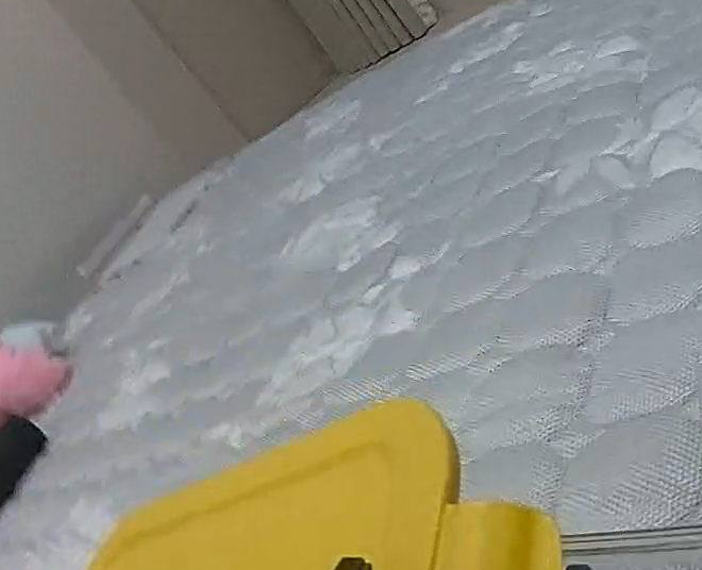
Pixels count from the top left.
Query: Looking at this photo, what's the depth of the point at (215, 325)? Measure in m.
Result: 0.831 metres
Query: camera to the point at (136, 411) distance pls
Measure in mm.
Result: 800 millimetres
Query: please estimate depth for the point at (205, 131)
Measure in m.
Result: 1.922 metres
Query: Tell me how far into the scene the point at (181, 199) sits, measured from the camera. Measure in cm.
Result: 159.1 centimetres
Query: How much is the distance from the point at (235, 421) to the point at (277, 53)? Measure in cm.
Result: 173.4 centimetres
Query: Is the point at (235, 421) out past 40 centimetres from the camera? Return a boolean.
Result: true
